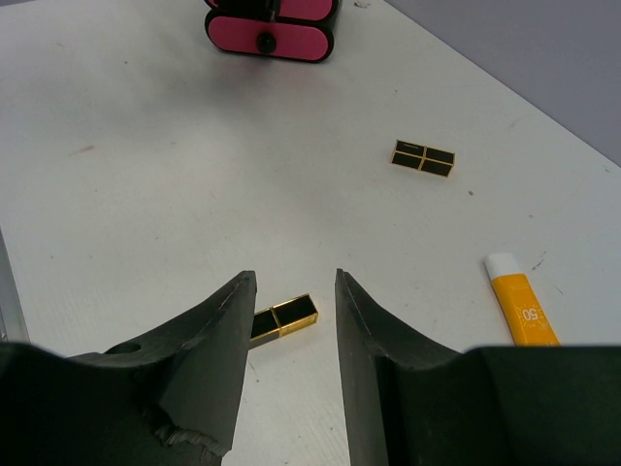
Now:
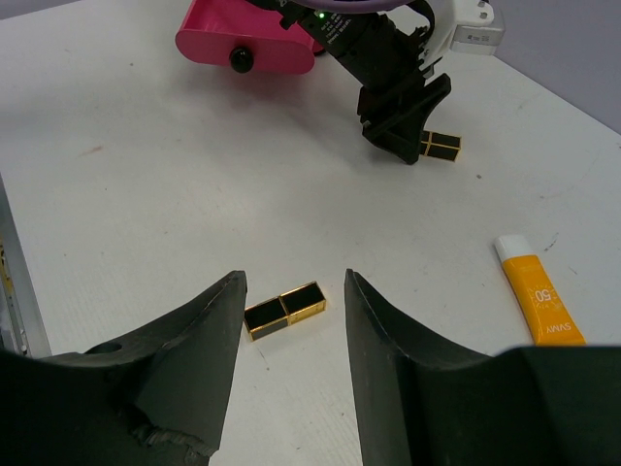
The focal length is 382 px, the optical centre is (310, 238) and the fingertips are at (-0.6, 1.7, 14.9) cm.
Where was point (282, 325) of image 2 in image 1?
[274, 337]
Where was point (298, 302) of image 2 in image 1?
[290, 314]
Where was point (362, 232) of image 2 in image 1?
[355, 244]
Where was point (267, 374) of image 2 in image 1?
[257, 386]
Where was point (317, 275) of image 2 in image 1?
[310, 287]
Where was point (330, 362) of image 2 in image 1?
[320, 376]
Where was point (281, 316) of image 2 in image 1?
[273, 329]
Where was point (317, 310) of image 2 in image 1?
[309, 322]
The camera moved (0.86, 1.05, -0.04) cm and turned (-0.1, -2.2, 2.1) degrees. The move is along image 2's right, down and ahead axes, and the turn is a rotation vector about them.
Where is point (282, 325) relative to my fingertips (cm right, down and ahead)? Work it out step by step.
Match in image 1: (274, 337)
Lens distortion: small
Corrected for the turn = (274, 337) rotated by (0.1, 2.2, -2.1) degrees = (292, 337)
Parallax in y = 337 - 325 = 12 px
Pixels from centre = 337 - 238 = 99 px
Depth = (focal length * move down - pixels from centre * move ahead) / parallax = (382 * 1.05 - 99 * (-0.04)) / 12 = (401.1 - (-3.96)) / 12 = 405.06 / 12 = 33.8 cm
Right of the camera = (x - centre x) * depth / focal length = (282 - 310) * 33.8 / 382 = -2.5 cm
Down from the camera = (y - centre y) * depth / focal length = (325 - 238) * 33.8 / 382 = 7.7 cm
From the fingertips = (right, down, depth) - fingertips = (-2.5, 7.7, 33.8) - (-0.6, 1.7, 14.9) = (-1.9, 6.0, 18.9) cm
Between the fingers? no
